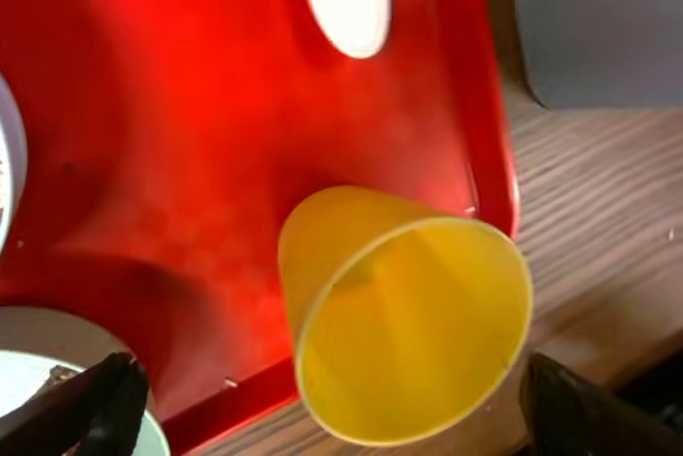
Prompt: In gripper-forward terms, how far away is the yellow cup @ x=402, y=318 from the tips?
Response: 6.6 cm

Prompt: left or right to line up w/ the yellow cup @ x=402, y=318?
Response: right

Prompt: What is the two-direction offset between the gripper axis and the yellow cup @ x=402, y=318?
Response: 2.9 cm to the right, 3.6 cm down

